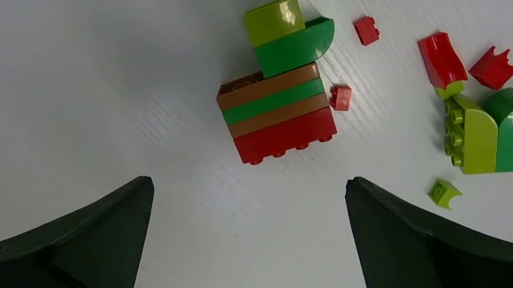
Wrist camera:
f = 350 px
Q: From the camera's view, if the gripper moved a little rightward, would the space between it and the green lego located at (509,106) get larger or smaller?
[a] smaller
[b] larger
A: a
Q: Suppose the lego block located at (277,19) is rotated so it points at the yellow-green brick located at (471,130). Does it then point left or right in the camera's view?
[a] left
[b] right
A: b
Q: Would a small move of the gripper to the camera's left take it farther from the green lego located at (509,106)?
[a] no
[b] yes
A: b
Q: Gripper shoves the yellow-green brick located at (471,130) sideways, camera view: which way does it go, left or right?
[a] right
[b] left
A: a
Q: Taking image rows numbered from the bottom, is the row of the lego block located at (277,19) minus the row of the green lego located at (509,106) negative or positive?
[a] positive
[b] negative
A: a
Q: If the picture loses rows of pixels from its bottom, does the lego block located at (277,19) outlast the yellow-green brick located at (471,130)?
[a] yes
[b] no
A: a
